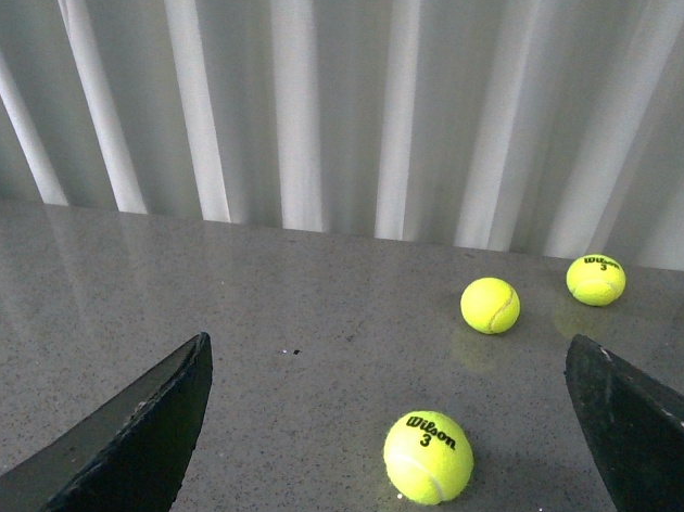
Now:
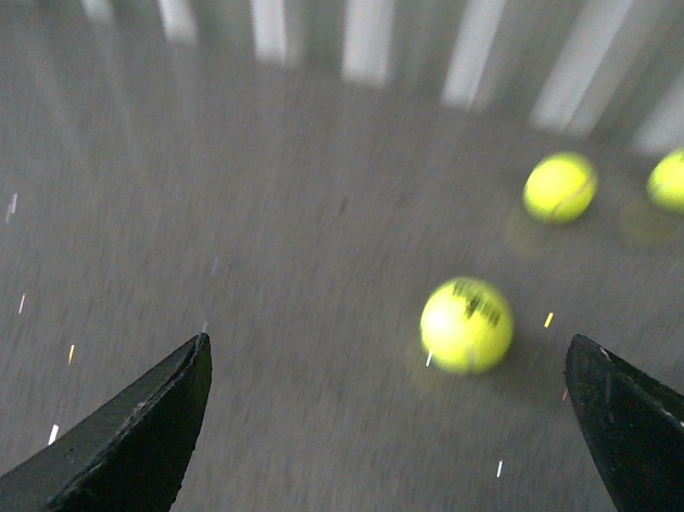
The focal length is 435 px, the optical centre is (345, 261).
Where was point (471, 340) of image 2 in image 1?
[434, 469]
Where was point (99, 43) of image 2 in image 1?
[53, 228]
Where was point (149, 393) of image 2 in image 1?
on the gripper
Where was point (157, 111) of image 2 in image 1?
[111, 284]
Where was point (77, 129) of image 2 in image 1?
[29, 313]
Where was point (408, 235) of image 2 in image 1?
[362, 370]
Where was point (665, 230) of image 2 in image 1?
[592, 324]
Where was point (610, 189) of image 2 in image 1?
[537, 294]
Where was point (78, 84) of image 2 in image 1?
[32, 269]
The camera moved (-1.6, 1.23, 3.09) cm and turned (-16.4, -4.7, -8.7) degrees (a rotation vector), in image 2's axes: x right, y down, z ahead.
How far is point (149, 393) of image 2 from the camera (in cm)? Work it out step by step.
In image 1: it moves with the camera, so can't triangulate
Depth ~ 7.8 cm
